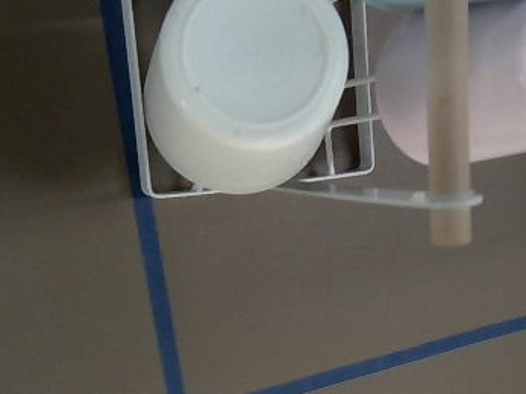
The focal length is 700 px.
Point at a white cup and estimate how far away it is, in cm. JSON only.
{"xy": [247, 68], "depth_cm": 20.9}
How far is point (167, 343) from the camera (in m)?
0.38
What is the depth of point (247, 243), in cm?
39.0
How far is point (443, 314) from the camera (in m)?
0.46
